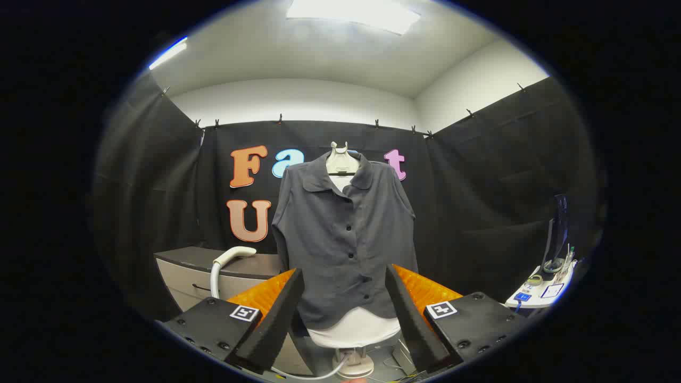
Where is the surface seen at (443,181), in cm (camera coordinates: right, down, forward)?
(86.9, -17.6, 134.9)

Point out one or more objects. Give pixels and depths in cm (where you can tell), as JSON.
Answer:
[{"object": "grey cabinet", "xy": [198, 271]}, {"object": "white mannequin torso", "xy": [355, 329], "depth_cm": 41.2}]

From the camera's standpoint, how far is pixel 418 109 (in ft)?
6.945

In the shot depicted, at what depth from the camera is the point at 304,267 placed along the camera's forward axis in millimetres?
473

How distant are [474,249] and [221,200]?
1.931 m

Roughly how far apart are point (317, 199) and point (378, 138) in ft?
3.481

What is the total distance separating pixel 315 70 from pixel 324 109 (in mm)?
806

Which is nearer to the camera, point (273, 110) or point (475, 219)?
point (475, 219)

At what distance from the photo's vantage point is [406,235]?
53.1 centimetres

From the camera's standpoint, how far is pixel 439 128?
1.790m

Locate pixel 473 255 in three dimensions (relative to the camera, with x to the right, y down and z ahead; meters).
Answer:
(0.987, 0.496, 0.998)

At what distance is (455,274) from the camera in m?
1.096

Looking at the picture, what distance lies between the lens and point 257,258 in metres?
0.605

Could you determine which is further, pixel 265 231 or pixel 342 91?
pixel 342 91

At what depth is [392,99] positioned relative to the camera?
2.115 metres

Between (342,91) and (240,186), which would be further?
(342,91)

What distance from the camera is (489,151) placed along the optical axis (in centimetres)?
94.4

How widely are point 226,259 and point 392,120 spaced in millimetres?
2344
